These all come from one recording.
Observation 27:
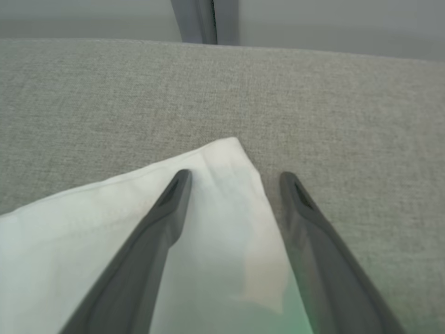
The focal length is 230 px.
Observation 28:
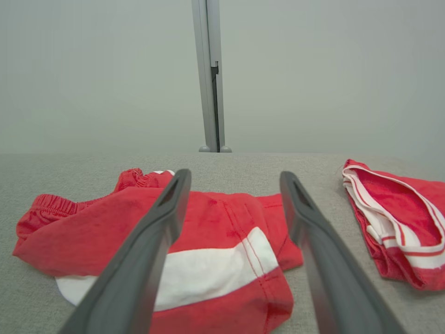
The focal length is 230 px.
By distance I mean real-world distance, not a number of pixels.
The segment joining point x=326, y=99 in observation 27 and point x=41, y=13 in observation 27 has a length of 540mm.
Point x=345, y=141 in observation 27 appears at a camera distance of 108mm.
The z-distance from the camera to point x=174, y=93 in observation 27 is 125mm.
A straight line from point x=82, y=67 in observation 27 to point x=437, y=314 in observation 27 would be 215mm long.
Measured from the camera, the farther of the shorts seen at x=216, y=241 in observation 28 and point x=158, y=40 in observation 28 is point x=158, y=40 in observation 28.
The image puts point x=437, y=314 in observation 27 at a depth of 82mm.
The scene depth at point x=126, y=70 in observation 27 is 133mm.
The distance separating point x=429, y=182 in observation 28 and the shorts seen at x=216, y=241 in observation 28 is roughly 281mm.
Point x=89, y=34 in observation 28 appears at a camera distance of 623mm.
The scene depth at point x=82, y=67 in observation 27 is 136mm.
